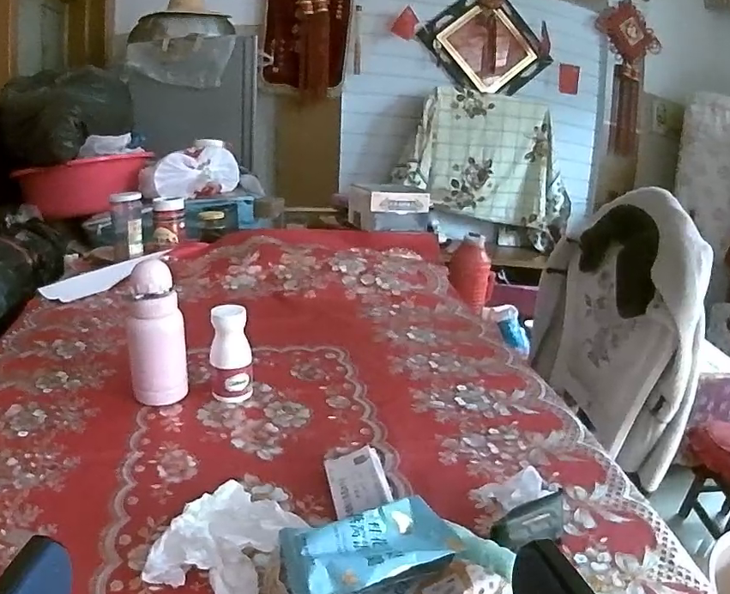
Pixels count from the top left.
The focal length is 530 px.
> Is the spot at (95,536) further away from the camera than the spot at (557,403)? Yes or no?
No
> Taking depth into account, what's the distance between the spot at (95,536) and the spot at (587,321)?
~1.15 meters
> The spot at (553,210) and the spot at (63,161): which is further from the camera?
The spot at (553,210)
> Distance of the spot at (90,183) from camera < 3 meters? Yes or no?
Yes
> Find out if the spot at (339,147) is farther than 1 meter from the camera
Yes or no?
Yes
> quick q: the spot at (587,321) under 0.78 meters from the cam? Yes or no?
No
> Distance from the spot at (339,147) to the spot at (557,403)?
~2.56 meters
